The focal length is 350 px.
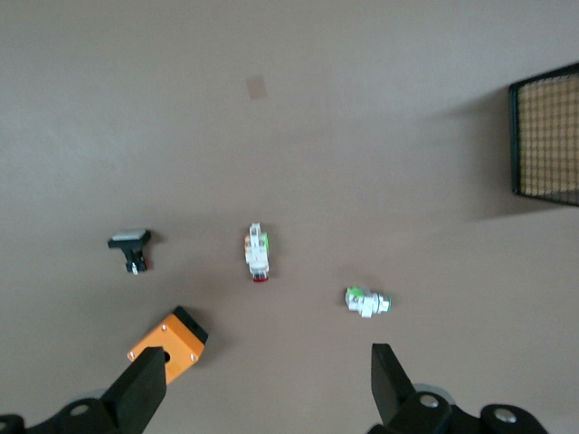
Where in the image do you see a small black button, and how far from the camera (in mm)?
(132, 247), 497 mm

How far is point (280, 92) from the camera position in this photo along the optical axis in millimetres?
484

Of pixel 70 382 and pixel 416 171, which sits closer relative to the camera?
pixel 416 171

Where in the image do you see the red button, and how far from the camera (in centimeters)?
[261, 280], 51.0 centimeters

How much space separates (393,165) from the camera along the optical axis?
0.506 metres

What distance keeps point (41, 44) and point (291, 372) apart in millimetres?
601

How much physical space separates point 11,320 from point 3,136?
0.286 meters

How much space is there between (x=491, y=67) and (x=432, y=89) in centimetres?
8.5

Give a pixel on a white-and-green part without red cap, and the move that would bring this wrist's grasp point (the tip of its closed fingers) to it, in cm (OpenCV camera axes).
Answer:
[366, 301], offset (11.9, 5.5, 34.6)

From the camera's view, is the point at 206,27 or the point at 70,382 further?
the point at 70,382

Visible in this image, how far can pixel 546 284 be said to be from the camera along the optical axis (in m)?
0.544

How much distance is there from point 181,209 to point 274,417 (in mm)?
384

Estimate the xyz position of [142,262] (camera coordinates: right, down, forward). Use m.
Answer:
(-0.224, 0.063, 0.523)

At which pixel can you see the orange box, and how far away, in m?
[174,342], 0.487 m

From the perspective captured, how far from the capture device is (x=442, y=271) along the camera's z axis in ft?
1.770

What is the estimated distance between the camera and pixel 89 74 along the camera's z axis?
1.565ft

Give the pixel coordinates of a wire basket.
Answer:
(547, 136)

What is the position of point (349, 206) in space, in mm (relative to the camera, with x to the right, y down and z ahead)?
(84, -21, 518)

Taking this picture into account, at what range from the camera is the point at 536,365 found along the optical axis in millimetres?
574

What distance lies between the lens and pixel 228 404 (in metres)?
0.587

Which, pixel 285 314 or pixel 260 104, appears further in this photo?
pixel 285 314

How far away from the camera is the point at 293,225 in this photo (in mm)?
523
